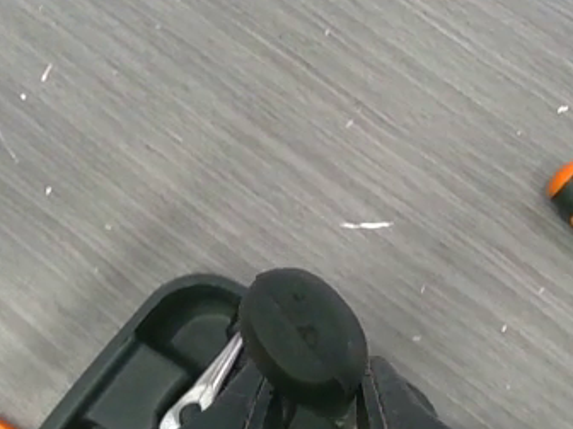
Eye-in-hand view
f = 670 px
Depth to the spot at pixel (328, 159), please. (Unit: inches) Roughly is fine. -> 14 in
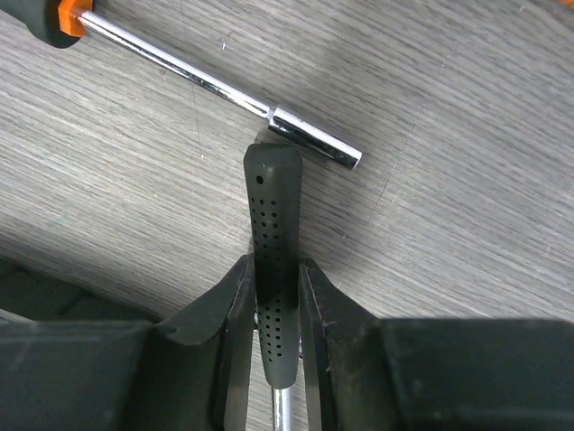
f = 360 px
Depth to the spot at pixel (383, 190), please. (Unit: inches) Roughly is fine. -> 5 in
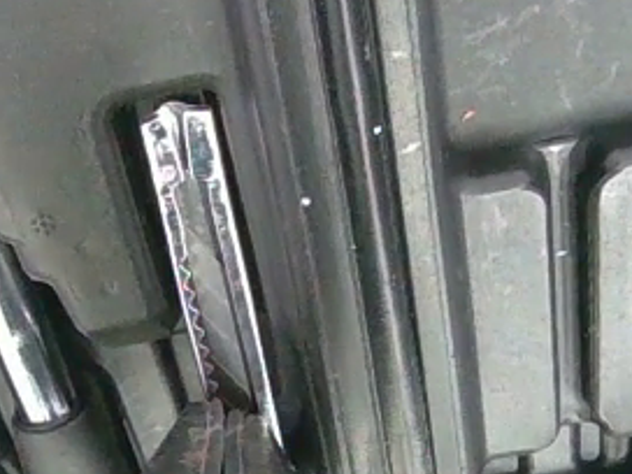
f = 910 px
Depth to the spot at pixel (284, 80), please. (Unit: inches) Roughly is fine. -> 5 in
